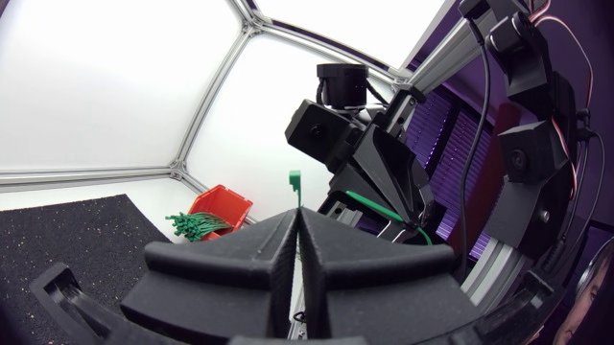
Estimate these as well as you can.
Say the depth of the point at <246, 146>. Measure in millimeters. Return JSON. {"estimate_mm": 852}
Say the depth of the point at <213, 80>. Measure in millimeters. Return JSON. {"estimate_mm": 846}
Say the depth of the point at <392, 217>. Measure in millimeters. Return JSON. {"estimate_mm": 113}
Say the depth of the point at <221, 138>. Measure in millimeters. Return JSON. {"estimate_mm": 868}
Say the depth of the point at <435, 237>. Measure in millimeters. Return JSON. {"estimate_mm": 1154}
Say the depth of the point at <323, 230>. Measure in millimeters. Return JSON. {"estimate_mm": 70}
